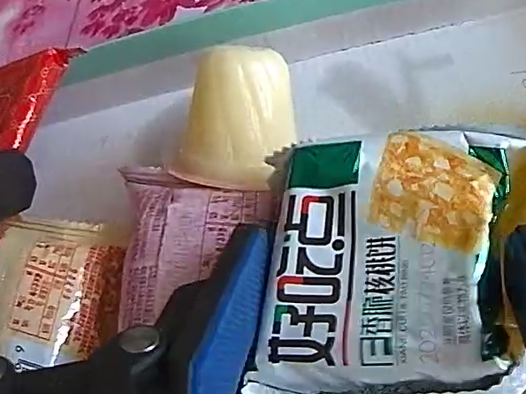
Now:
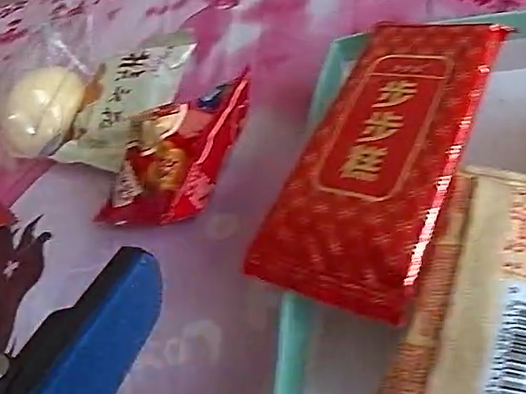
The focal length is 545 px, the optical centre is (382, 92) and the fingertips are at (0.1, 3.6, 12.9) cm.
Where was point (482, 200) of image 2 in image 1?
[2, 254]
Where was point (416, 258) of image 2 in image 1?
out of view
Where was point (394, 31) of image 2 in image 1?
out of view
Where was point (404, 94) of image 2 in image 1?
out of view
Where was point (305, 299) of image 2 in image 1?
out of view
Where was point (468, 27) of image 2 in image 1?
[32, 58]
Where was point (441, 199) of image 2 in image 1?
out of view
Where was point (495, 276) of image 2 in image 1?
[4, 334]
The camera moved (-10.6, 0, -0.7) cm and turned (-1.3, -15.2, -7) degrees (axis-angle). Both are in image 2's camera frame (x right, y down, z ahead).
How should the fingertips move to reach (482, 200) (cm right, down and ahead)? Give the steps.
Same point in image 1: (2, 254)
Lens distortion: too large to triangulate
Depth ≈ 15.5 cm
Right of the camera = (x − centre x) × depth ÷ focal length = (482 − 382) × 15.5 ÷ 545 = 2.8 cm
Down from the camera = (y − centre y) × depth ÷ focal length = (200 − 92) × 15.5 ÷ 545 = 3.1 cm
From the fingertips = (right, down, depth) − fingertips = (2.8, 3.1, 15.5) − (0.1, 3.6, 12.9) = (2.7, -0.5, 2.6) cm
Between the fingers? no
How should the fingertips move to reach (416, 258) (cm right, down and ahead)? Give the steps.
Same point in image 1: out of view, so can't triangulate
Depth ≈ 14.6 cm
Right of the camera ≈ 1.0 cm
Down from the camera ≈ 4.6 cm
From the fingertips = (right, down, depth) − fingertips = (1.0, 4.6, 14.6) − (0.1, 3.6, 12.9) = (0.9, 1.0, 1.7) cm
Between the fingers? maybe
